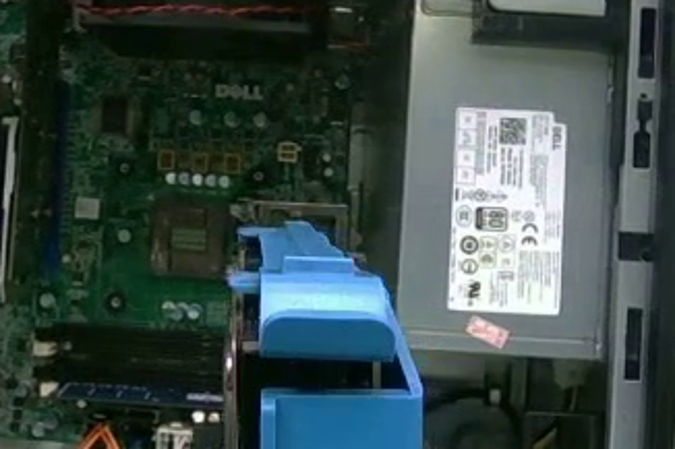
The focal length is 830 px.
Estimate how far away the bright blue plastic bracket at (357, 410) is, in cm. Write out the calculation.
True span ≈ 2.1 cm
Edge pixels: (262, 418), (421, 406)
Span in the image = √((421 − 262)² + (418 − 406)²) = 159 px
Depth = focal length × true span / span in the image = 830 × 2.1 / 159 = 11.0 cm
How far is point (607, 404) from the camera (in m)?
0.304
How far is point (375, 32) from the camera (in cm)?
39.9
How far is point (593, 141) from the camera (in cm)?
31.3
